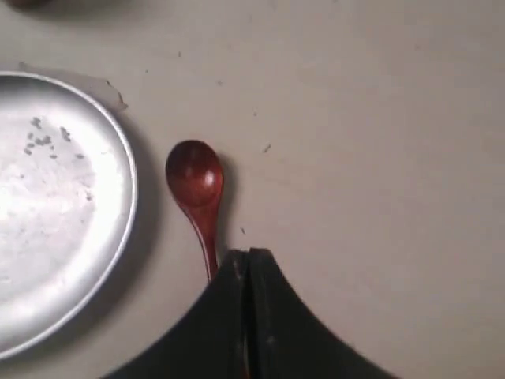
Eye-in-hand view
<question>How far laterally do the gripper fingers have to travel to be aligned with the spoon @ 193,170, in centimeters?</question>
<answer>3.8 centimeters left, roughly.</answer>
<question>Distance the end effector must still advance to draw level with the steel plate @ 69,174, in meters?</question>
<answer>The steel plate @ 69,174: 0.158 meters.</answer>
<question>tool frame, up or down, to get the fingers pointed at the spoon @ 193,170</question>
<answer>The gripper should go down.</answer>
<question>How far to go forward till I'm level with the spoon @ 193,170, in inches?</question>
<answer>6.1 inches from the fingertips.</answer>
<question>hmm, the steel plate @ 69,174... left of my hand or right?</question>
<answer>Easy: left.</answer>
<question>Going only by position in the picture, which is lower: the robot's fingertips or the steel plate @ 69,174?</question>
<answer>In the picture, the robot's fingertips appear lower than the steel plate @ 69,174.</answer>
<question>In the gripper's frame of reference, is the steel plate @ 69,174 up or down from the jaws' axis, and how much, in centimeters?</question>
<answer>Move 2.5 centimeters down.</answer>
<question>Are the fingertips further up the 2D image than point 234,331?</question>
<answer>Yes.</answer>
